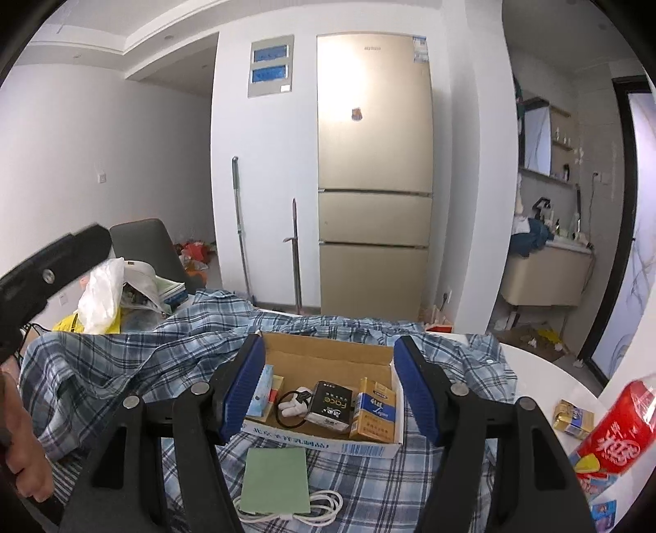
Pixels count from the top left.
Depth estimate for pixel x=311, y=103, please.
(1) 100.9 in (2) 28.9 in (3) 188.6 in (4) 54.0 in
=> 4
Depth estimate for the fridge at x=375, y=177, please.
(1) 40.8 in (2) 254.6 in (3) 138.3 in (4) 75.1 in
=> 1
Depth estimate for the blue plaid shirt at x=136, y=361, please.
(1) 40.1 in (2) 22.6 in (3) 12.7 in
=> 3
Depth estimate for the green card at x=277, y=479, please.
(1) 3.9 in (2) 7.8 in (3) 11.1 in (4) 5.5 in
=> 2
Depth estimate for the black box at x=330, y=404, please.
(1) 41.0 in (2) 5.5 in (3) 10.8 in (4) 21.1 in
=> 3
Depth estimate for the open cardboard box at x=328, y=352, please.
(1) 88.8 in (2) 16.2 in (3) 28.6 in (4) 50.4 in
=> 2
